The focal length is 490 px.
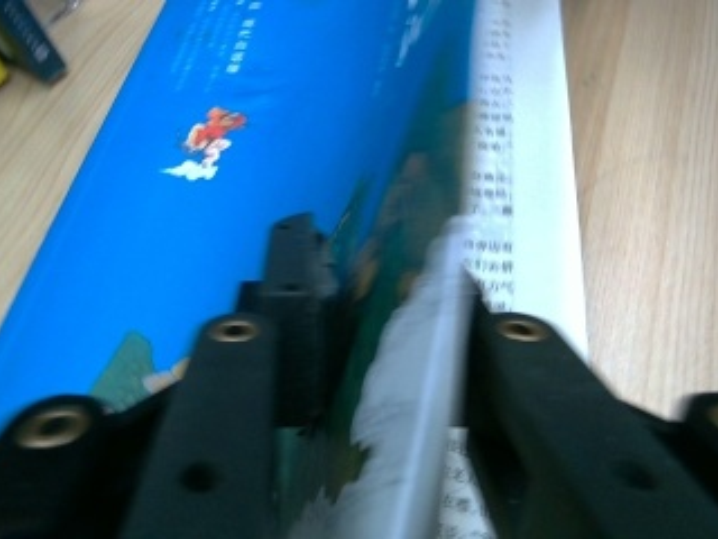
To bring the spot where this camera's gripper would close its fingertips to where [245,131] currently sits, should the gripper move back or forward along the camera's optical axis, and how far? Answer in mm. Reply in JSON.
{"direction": "forward", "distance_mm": 69}

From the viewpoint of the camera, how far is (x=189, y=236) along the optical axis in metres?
0.17

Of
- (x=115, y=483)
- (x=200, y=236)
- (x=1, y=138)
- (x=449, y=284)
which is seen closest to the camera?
(x=115, y=483)

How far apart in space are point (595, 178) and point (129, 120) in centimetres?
18.2

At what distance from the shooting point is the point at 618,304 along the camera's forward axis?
168 millimetres

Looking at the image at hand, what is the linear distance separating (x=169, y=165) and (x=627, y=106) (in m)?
0.19

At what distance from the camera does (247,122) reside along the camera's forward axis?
0.18 meters

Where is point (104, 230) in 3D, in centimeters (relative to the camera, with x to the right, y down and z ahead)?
(-9.2, -1.4, 16.8)

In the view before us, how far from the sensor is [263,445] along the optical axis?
0.178ft

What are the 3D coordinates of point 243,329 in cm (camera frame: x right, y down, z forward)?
(-1.9, 1.0, 7.7)

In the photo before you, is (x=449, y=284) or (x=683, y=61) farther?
(x=683, y=61)

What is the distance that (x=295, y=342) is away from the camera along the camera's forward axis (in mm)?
83

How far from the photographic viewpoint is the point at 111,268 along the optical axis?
0.533 ft

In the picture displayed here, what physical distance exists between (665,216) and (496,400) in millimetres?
150

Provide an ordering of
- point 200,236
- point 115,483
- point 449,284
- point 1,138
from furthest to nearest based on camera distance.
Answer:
point 1,138, point 200,236, point 449,284, point 115,483

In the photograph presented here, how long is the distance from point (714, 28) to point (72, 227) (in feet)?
0.94

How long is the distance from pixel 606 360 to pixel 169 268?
0.14 meters

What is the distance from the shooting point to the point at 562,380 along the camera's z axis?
0.225ft

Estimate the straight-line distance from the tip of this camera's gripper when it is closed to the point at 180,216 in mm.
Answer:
88

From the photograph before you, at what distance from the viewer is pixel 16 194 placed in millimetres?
202

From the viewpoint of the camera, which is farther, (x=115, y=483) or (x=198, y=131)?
(x=198, y=131)

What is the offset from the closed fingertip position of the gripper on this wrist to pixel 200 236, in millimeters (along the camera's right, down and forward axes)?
(-55, -13, 53)

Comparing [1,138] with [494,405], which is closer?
[494,405]

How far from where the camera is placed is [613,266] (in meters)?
0.17

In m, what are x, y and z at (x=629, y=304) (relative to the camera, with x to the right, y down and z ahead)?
(0.089, 0.012, 0.168)

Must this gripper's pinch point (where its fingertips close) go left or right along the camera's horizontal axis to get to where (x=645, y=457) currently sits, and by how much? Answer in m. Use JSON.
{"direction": "right", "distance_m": 0.031}

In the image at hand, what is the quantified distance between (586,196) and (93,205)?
0.603ft
